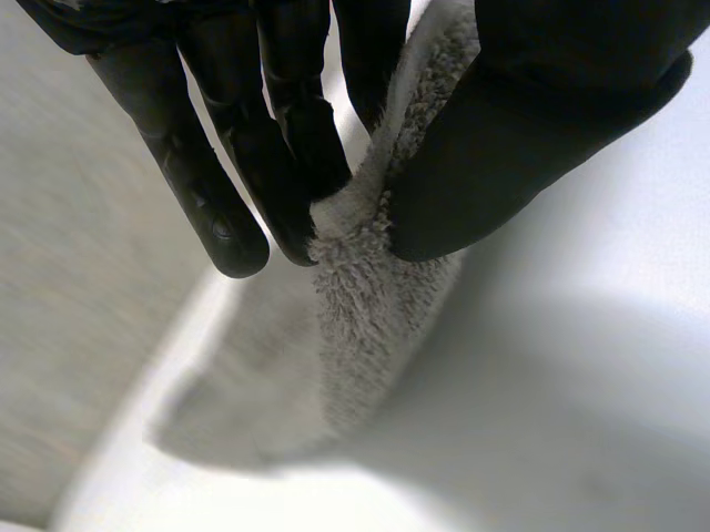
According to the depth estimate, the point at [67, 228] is 22.0 inches from the camera.
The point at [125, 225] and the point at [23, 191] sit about 4.7 inches from each other.
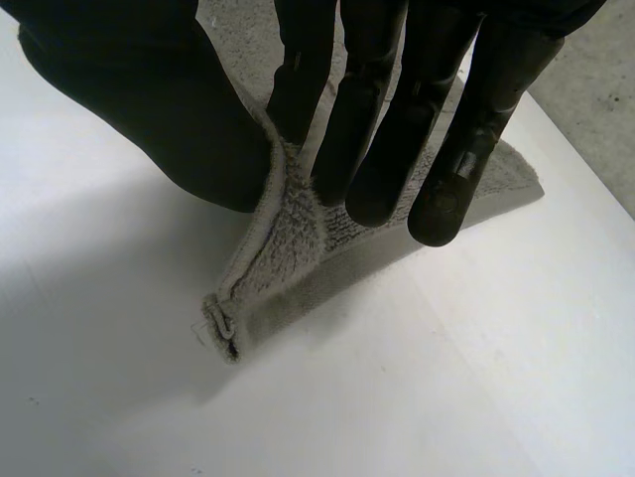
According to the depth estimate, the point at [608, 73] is 21.8 inches from the camera.
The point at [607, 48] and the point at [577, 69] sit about 1.6 inches from each other.
